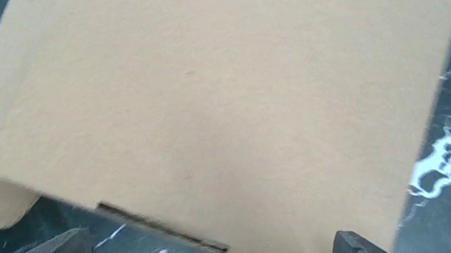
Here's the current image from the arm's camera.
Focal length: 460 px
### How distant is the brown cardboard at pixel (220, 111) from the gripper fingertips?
I estimate 68mm.

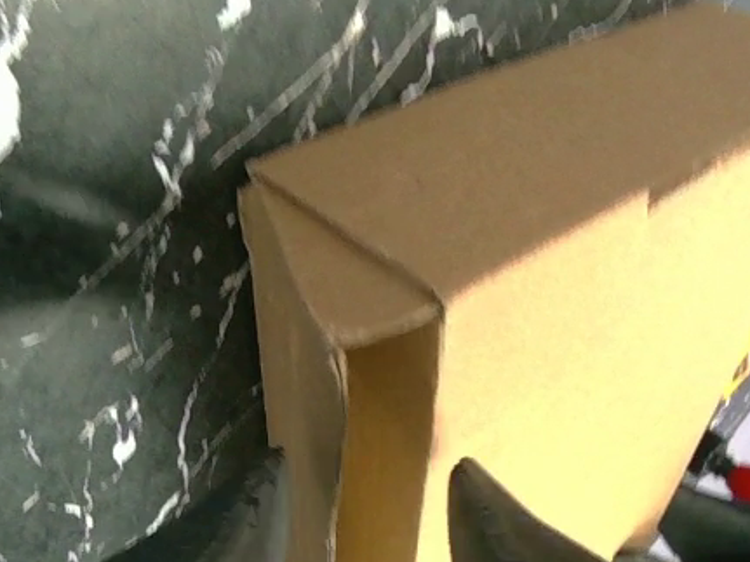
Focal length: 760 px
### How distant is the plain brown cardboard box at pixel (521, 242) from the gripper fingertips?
I estimate 53mm.

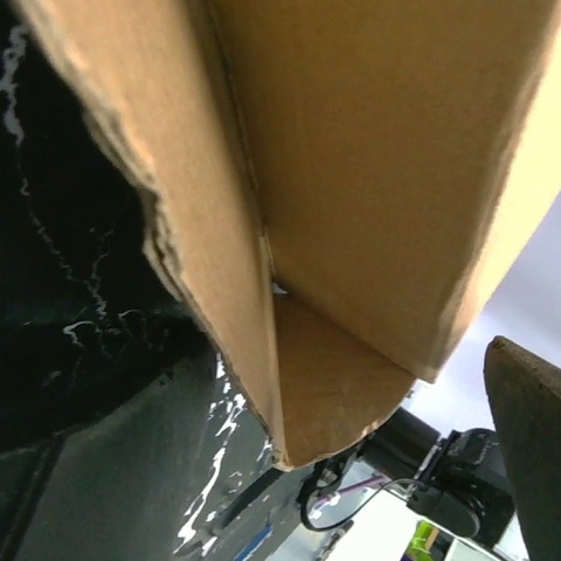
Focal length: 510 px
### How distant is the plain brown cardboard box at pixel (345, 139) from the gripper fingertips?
I estimate 74mm.

